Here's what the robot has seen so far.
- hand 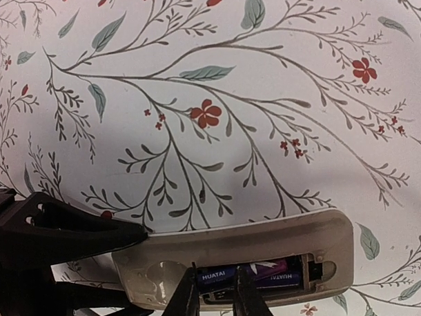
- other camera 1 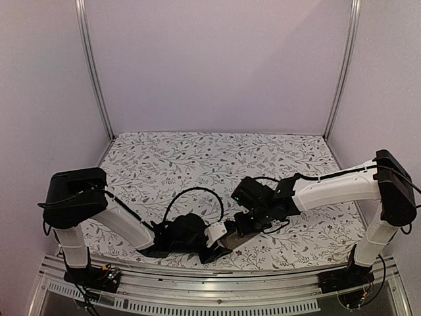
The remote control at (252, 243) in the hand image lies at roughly 0.10 metres from the camera.
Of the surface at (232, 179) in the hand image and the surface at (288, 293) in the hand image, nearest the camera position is the surface at (288, 293) in the hand image.
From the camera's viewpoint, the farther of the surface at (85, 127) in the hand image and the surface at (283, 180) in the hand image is the surface at (85, 127) in the hand image.
